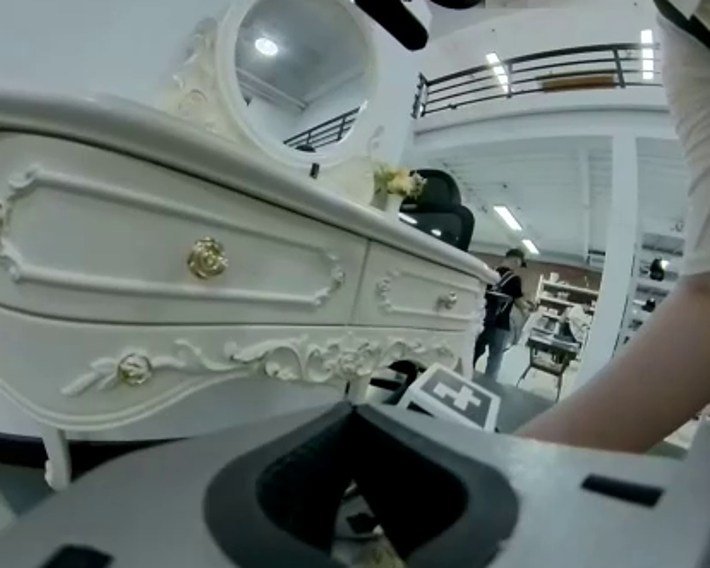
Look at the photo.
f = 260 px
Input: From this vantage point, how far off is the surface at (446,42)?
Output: 3090 millimeters
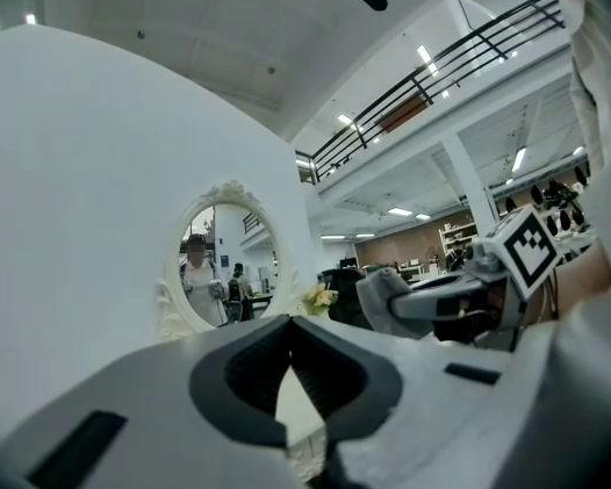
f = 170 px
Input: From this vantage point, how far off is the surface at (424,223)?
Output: 5791 millimeters
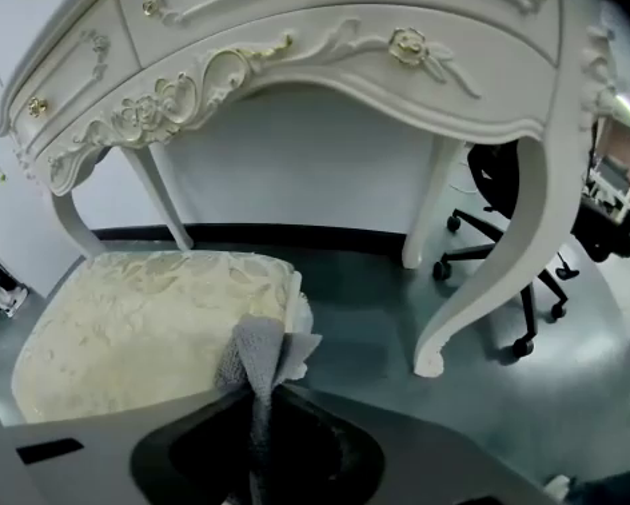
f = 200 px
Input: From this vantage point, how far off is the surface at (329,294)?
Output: 661 millimeters
